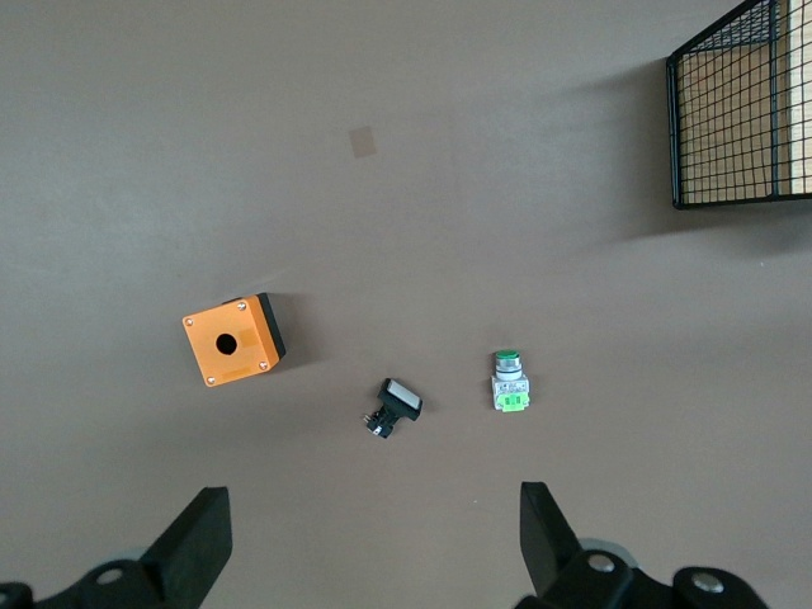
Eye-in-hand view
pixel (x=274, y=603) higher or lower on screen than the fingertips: lower
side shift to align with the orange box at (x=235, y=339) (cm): left: 17
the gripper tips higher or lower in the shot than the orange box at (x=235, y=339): lower
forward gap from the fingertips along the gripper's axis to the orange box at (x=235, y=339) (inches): 13
